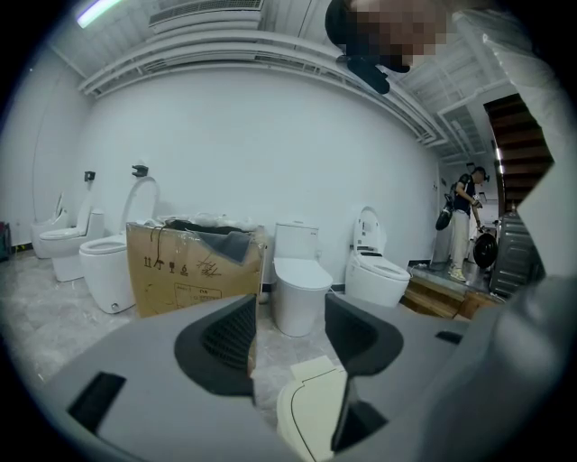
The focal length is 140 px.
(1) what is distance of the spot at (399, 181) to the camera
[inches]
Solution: roughly 59.6 inches
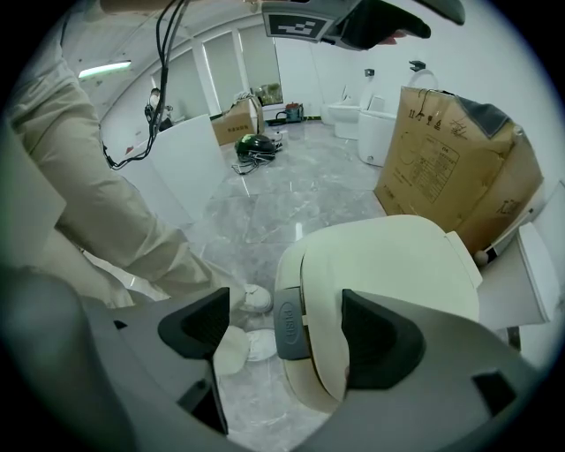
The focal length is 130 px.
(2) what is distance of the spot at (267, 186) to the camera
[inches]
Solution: roughly 37.1 inches
